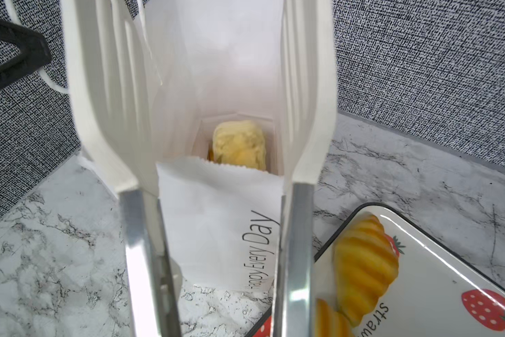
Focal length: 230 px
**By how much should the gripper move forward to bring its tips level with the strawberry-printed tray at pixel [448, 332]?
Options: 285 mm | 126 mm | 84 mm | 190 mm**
126 mm

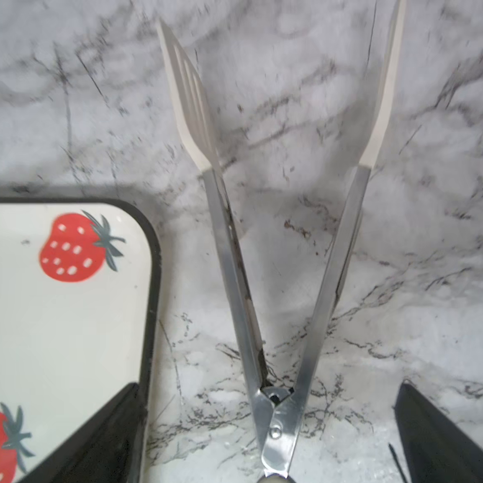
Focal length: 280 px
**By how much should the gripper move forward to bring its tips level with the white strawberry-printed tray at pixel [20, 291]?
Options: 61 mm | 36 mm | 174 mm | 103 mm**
103 mm

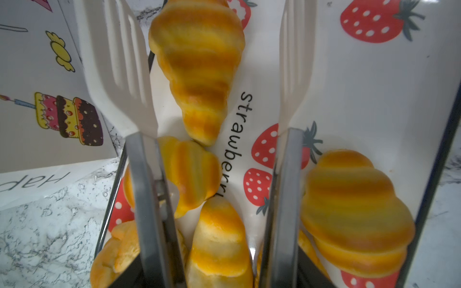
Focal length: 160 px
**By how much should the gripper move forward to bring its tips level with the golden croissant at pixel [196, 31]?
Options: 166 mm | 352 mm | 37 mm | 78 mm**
78 mm

